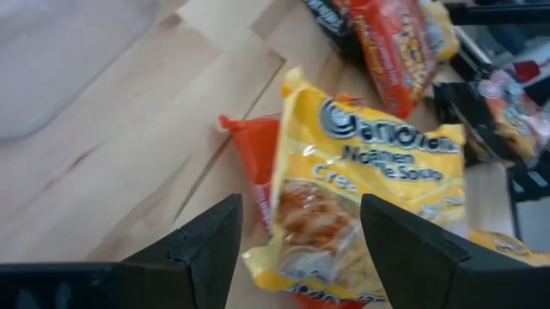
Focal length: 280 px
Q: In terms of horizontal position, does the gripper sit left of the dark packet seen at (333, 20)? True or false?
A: true
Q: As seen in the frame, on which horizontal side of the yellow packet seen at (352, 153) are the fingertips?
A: left
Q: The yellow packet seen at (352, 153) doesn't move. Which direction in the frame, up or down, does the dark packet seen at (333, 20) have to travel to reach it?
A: down
